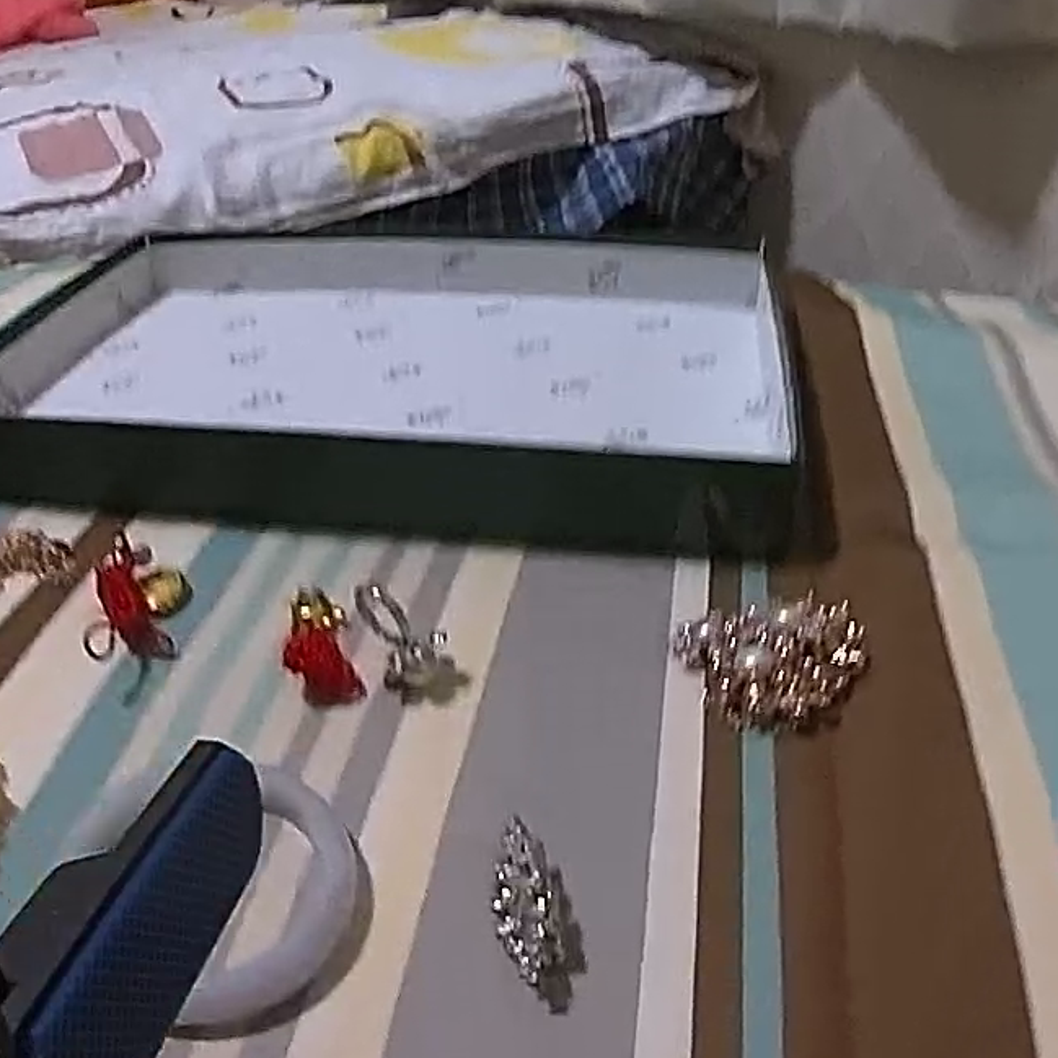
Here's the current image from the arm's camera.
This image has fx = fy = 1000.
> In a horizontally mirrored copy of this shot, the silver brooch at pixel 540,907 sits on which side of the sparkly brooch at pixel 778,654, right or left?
Right.
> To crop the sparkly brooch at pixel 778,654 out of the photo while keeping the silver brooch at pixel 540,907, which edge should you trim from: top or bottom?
Top.
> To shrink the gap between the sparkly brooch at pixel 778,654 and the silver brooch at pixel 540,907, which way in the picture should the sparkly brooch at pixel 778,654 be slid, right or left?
Left.
